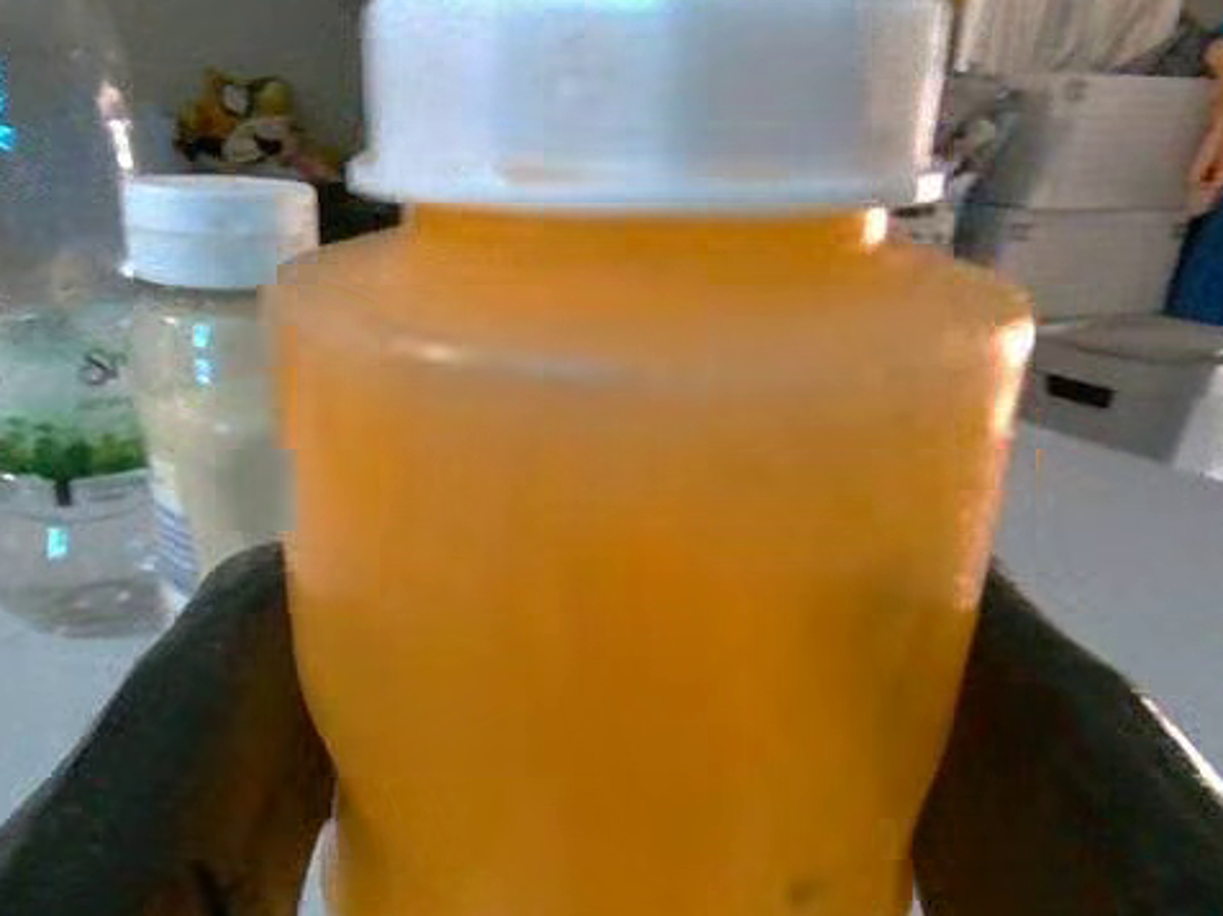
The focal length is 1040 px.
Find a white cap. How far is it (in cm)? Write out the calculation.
Position in the image: (203, 232)
Edges: (126, 232), (316, 232)
Apparent size = 316 - 126 = 190 px
Physical size ≈ 3.8 cm
Distance = focal length · physical size / apparent size = 1040 · 3.8 / 190 = 20.8 cm
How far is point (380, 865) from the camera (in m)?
0.08
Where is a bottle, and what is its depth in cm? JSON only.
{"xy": [21, 103], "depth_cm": 25.7}
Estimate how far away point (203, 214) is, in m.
0.20
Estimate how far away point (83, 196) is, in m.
0.27
